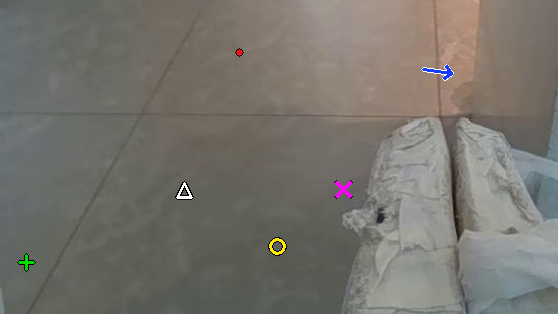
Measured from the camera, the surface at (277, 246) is 1.016 m away.
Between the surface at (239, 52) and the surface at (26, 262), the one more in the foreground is the surface at (26, 262).
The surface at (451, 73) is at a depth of 1.359 m.
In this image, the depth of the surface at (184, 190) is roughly 1.158 m.
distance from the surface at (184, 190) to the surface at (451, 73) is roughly 0.633 m
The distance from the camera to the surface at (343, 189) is 1.107 m.
